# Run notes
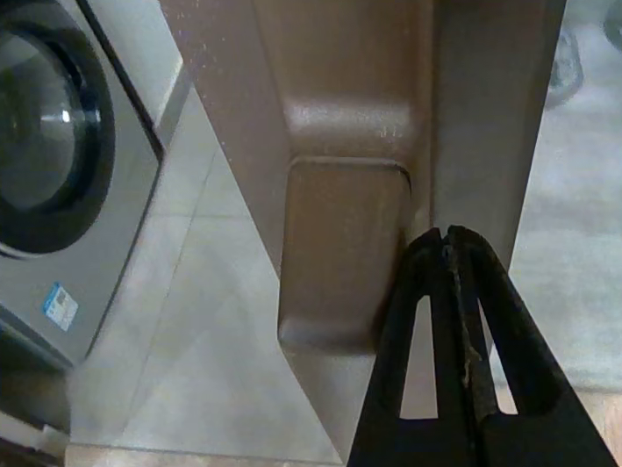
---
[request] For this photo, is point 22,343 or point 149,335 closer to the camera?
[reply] point 22,343
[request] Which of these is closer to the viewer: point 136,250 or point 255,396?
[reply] point 255,396
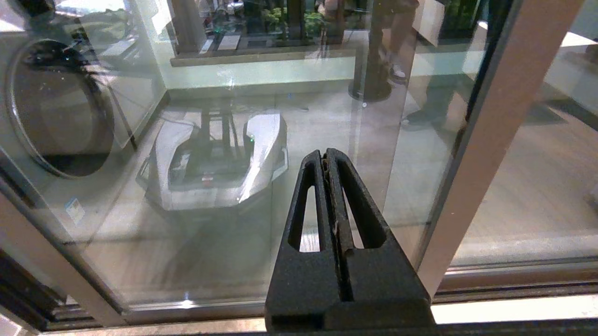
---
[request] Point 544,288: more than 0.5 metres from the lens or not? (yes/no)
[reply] Yes.
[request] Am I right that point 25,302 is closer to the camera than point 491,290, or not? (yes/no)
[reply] Yes.
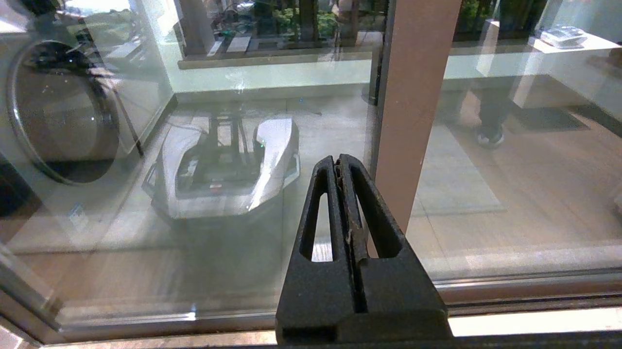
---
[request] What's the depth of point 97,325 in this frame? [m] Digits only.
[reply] 0.95
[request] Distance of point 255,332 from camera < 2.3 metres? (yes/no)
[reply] Yes.
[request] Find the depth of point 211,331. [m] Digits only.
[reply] 0.94
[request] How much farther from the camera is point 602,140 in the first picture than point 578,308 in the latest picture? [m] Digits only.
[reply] 0.44
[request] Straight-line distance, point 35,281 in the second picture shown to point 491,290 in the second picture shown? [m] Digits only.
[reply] 1.45
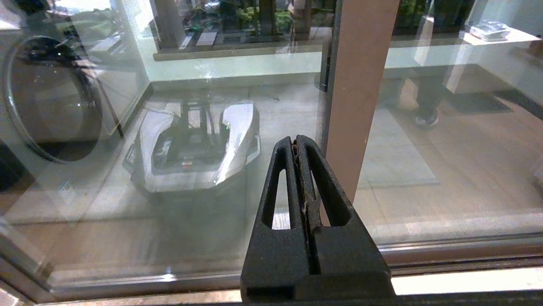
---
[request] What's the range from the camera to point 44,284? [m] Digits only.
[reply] 0.94
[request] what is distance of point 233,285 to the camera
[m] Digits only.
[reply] 0.93
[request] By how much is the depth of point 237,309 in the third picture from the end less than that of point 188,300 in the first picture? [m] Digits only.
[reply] 0.45
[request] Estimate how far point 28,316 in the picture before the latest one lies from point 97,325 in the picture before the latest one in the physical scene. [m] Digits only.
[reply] 0.17
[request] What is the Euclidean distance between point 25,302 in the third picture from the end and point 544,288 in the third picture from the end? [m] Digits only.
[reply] 1.60
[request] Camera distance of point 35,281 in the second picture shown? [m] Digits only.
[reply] 0.91
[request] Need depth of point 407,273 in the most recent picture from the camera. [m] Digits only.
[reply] 0.98
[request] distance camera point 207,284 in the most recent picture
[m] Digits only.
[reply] 0.94
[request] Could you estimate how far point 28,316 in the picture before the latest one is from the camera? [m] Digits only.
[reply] 0.86
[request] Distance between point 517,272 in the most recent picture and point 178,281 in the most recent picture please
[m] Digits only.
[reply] 1.19
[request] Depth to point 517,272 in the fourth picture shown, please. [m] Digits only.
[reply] 0.95
